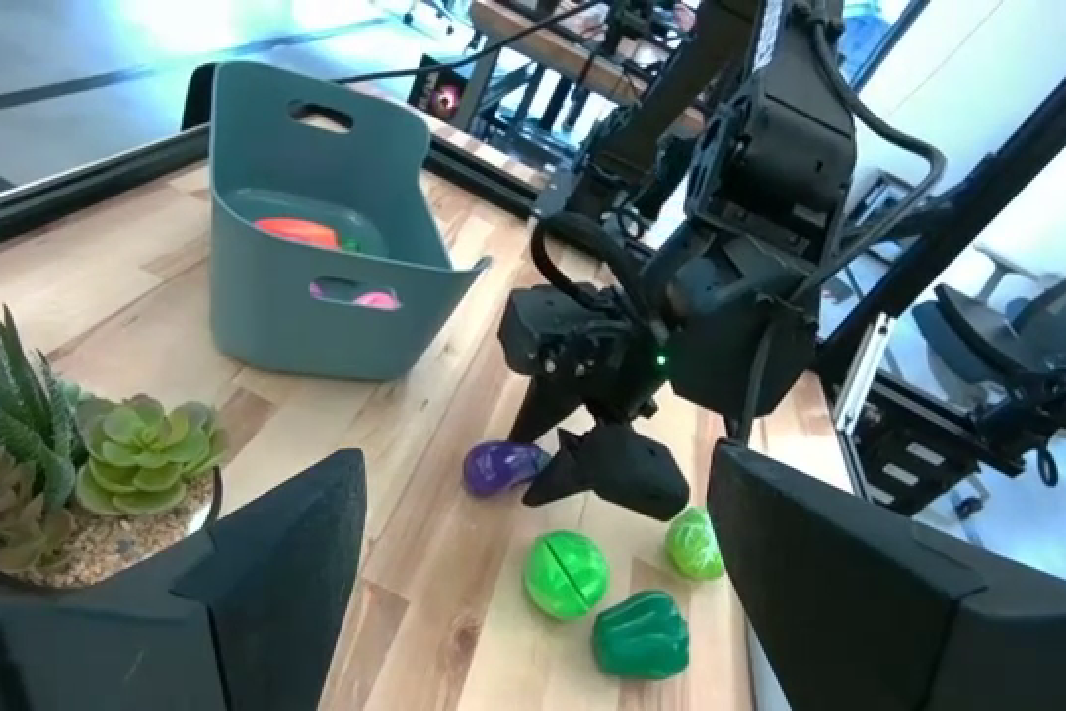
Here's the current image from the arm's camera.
Question: In which direction, left or right, would the teal tupperware bin at (x=299, y=170) need to slide to be horizontally centred in this wrist-camera image?
Answer: Right

Question: Is the round lime-green toy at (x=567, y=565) more than 3 cm wide from edge to edge?
Answer: Yes

Question: To get to the round lime-green toy, does the teal tupperware bin at (x=299, y=170) need to travel up or down in the frame?
Answer: Down

Question: Tell me whether the green pepper needs to go down or up in the image to reach the teal tupperware bin at (x=299, y=170).
Answer: Up

Question: In comparison to the round lime-green toy, how is the teal tupperware bin at (x=299, y=170) placed relative to the camera: closer or farther?
Answer: Farther

Question: i need to know: does the green pepper go farther from the camera or closer to the camera when it's moved to the teal tupperware bin at (x=299, y=170)?
Answer: Farther

Question: Pick the round lime-green toy as your reference: is the teal tupperware bin at (x=299, y=170) to the left or to the right in the frame?
Answer: Left

Question: Going by the photo, to move the teal tupperware bin at (x=299, y=170) to where the green pepper is, would you go right or left?
Answer: Right

